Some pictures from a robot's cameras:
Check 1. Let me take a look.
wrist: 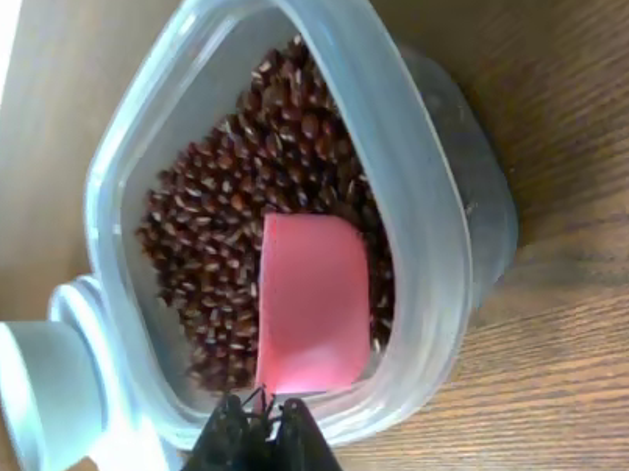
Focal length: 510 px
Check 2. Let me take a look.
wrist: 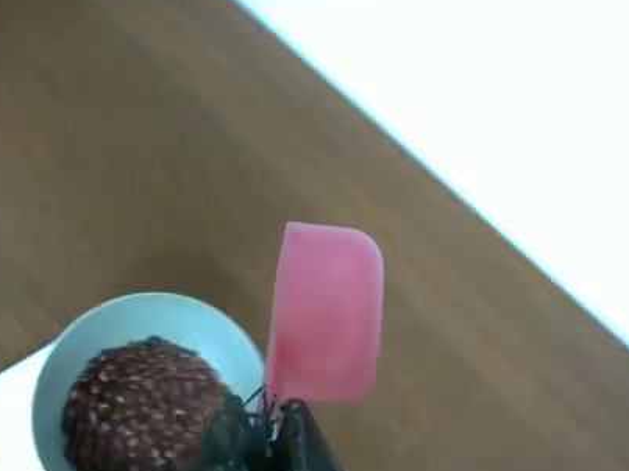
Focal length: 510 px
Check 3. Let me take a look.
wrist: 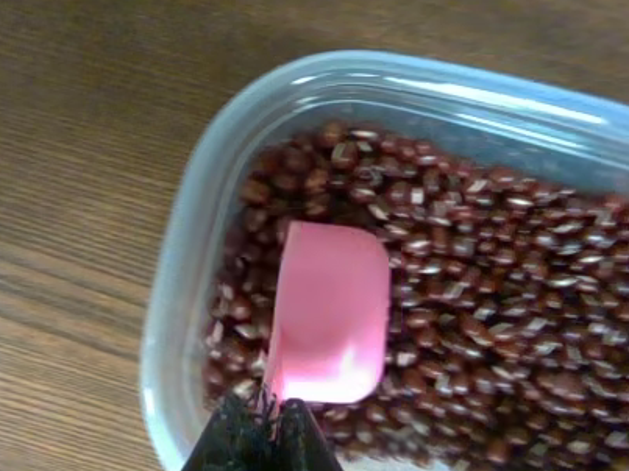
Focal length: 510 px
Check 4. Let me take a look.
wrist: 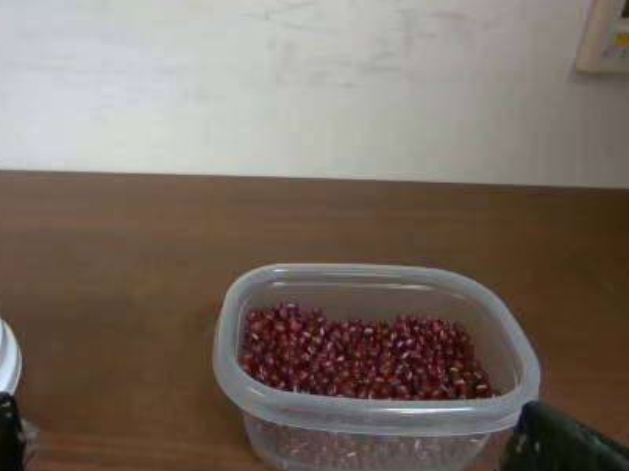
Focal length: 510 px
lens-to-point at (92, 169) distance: 60.8 cm
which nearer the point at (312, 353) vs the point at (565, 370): the point at (312, 353)
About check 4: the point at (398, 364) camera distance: 29.7 cm
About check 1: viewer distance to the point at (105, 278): 20.8 cm
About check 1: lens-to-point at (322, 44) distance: 10.1 cm
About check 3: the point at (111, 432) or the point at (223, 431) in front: the point at (223, 431)
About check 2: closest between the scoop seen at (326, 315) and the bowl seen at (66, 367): the scoop
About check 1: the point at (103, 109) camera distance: 36.5 cm
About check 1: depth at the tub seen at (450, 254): 9.6 cm
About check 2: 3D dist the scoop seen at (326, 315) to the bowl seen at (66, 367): 21.8 cm
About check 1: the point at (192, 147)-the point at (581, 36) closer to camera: the point at (581, 36)
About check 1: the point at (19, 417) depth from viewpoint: 38.3 cm
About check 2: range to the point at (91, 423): 26.5 cm
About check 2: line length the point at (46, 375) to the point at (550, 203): 43.6 cm
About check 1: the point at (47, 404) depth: 30.6 cm
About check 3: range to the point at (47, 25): 18.2 cm
